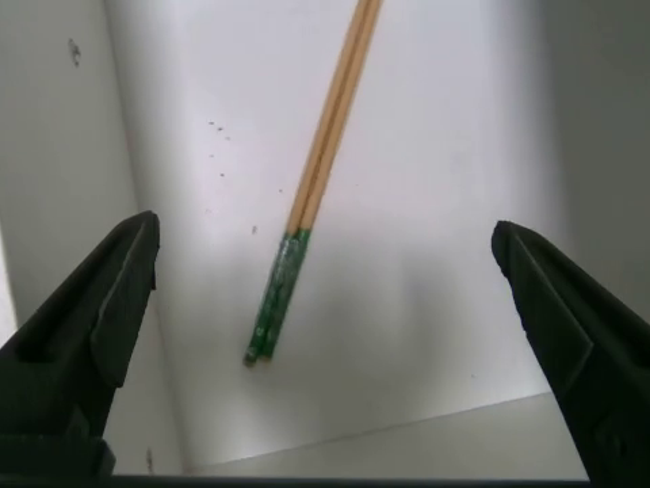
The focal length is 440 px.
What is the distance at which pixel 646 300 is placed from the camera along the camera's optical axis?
280mm

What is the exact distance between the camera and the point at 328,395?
0.248m

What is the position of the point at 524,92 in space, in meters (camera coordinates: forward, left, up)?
(0.265, -0.116, 0.089)

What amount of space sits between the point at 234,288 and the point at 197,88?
0.109 m

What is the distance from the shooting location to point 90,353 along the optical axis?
80 mm

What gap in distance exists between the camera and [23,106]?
123 mm

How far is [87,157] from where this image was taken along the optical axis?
0.547 ft

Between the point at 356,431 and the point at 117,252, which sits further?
the point at 356,431

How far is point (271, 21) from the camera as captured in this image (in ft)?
0.785

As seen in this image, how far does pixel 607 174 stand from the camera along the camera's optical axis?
275 mm

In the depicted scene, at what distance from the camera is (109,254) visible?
3.82 inches

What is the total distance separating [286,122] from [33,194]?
147 millimetres

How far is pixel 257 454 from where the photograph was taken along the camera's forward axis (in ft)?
0.799

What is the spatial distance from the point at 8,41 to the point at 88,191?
0.057 meters

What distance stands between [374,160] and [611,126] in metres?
0.148

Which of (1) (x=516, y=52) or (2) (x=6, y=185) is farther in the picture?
(1) (x=516, y=52)

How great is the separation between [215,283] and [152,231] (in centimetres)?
12.8

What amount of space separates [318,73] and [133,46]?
0.100 meters

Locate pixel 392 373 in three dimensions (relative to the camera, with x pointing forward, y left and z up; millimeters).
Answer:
(253, -37, -73)

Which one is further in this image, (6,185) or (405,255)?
(405,255)

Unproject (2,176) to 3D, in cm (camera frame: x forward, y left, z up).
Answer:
(10.6, 8.1, 1.7)
